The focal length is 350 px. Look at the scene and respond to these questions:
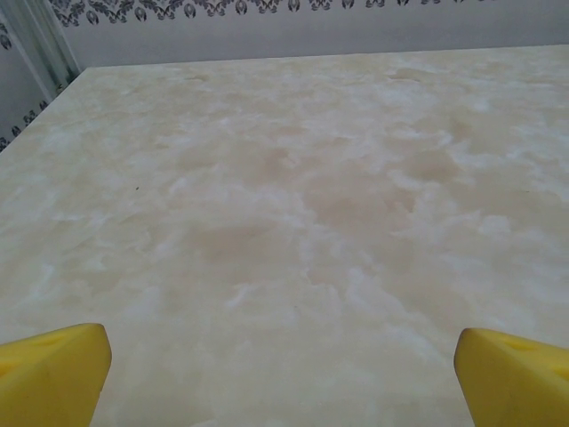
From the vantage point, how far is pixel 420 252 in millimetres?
194

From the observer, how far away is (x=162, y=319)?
178 millimetres

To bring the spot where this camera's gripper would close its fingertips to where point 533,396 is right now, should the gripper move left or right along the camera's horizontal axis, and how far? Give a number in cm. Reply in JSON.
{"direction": "right", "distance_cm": 4.8}

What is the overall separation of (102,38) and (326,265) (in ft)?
1.371

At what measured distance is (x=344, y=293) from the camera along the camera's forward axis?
18.0cm

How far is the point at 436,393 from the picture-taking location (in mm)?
144

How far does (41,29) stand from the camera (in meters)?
0.409

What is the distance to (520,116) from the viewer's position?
10.93 inches

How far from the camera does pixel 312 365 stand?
0.156 meters

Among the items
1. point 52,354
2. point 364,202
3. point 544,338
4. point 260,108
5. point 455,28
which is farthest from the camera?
point 455,28

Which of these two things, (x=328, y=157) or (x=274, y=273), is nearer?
(x=274, y=273)

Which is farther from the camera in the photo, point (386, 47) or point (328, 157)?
point (386, 47)

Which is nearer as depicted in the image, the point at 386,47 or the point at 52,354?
the point at 52,354

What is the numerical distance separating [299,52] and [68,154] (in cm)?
28.2

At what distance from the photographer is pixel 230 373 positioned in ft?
0.512

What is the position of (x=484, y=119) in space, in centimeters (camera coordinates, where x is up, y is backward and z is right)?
(7.8, -27.9, 16.6)

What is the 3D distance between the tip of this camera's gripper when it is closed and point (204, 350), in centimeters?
8.5

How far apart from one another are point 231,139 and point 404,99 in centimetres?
15.8

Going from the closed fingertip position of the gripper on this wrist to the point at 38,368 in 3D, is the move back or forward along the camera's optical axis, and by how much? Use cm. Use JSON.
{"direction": "back", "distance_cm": 2.5}

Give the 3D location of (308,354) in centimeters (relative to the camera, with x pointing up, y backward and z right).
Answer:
(-6.3, -16.0, 1.4)

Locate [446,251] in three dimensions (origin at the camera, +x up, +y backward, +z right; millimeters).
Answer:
(-19, -193, 93)

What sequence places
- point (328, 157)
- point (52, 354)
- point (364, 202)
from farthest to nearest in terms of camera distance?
point (328, 157) > point (364, 202) > point (52, 354)

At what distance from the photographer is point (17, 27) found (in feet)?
1.292

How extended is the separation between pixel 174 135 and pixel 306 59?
0.181m

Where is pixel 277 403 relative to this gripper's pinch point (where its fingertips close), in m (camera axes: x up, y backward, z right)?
(-0.044, -0.052, -0.001)

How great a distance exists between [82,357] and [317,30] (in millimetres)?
418

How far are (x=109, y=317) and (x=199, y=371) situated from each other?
60 mm
